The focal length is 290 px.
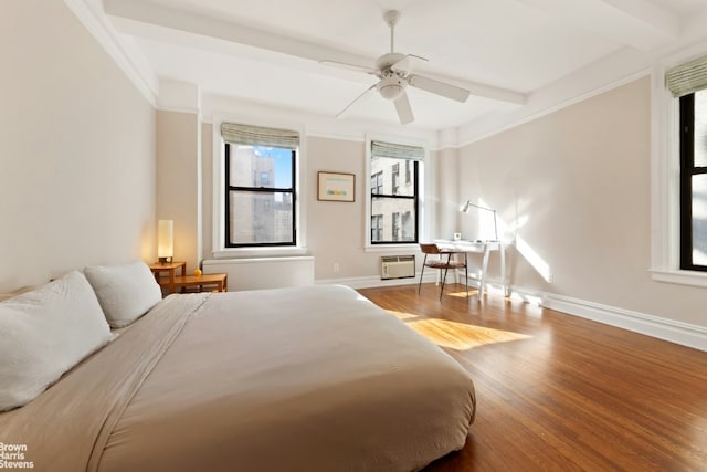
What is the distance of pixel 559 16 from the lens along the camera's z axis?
2.10 m

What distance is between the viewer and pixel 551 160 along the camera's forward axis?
134 inches

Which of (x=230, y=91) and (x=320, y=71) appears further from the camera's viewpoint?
(x=230, y=91)

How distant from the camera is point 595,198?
9.76 ft

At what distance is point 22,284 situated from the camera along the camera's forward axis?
1433 millimetres

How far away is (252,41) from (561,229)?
12.0 ft

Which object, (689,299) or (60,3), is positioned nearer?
(60,3)

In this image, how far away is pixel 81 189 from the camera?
188 cm

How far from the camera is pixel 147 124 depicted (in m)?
3.01

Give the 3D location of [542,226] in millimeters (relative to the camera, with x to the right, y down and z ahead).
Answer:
(2291, -120, 3498)

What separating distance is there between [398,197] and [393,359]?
157 inches

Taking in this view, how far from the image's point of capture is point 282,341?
1.32 meters

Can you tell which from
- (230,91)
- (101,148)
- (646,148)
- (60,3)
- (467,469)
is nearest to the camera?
(467,469)

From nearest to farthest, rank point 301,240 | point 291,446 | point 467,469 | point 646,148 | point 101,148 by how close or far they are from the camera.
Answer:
1. point 291,446
2. point 467,469
3. point 101,148
4. point 646,148
5. point 301,240

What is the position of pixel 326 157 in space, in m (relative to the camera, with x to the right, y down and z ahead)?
(-0.40, -1.17, 4.32)

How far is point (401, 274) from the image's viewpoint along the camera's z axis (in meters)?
4.75

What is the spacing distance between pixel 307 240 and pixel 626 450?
361cm

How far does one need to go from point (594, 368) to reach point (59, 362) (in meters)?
2.90

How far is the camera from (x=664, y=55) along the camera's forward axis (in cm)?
248

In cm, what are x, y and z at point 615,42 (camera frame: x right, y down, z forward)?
(240, -177, 265)

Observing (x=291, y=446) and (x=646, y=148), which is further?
(x=646, y=148)

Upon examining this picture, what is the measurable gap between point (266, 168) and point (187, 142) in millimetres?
1032

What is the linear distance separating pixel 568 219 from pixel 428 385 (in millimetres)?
3104
